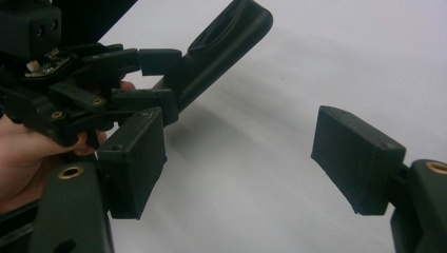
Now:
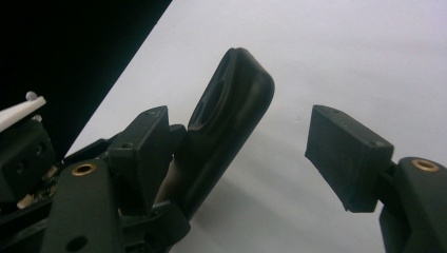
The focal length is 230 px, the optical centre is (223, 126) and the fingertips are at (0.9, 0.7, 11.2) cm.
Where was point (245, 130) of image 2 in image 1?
[242, 49]
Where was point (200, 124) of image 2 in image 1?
[203, 45]
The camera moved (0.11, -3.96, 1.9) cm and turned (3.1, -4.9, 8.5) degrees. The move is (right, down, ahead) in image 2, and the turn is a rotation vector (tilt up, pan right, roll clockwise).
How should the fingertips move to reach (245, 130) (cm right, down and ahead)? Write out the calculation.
Same point in image 1: (242, 49)
Lens distortion: small
Corrected for the turn = (242, 49) rotated by (-3.1, 4.9, -8.5) degrees = (251, 59)
Shift in y = 59 - 130 = -71 px
Pixels from centre = 59 - 126 = -67 px
Depth = (focal length * move down - pixels from centre * move ahead) / shift = (230 * (-3.96) - (-67) * 1.9) / (-71) = (-910.8 - (-127.3)) / (-71) = -783.5 / (-71) = 11.0 cm
Right of the camera = (x - centre x) * depth / focal length = (245 - 223) * 11.0 / 230 = 1.1 cm
Down from the camera = (y - centre y) * depth / focal length = (130 - 126) * 11.0 / 230 = 0.2 cm
From the fingertips = (right, down, depth) - fingertips = (1.1, 0.2, 11.0) - (0.9, 0.7, 11.2) = (0.2, -0.5, -0.2) cm
Is that point where the fingertips would close? yes
